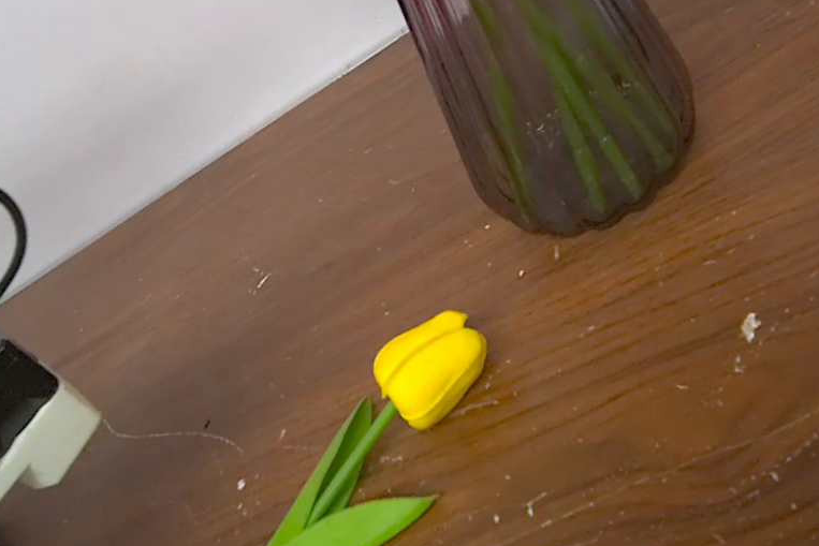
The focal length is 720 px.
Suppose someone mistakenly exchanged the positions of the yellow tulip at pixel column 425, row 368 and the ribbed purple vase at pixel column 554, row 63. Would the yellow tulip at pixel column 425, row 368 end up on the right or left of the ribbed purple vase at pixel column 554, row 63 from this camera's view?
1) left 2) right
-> 2
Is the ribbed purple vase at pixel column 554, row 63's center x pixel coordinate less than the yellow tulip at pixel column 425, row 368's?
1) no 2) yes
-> 1
